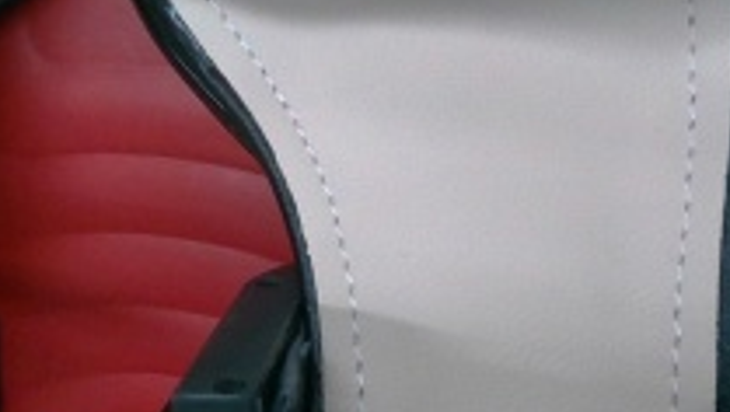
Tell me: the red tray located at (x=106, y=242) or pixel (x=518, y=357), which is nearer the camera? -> Pixel (x=518, y=357).
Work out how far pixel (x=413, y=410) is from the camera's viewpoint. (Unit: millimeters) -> 71 mm.
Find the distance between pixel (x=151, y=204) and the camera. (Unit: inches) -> 6.8 in.
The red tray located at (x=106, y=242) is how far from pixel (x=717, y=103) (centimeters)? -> 14.4 cm.
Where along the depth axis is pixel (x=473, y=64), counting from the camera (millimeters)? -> 74 mm.
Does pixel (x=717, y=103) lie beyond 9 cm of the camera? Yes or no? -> No.
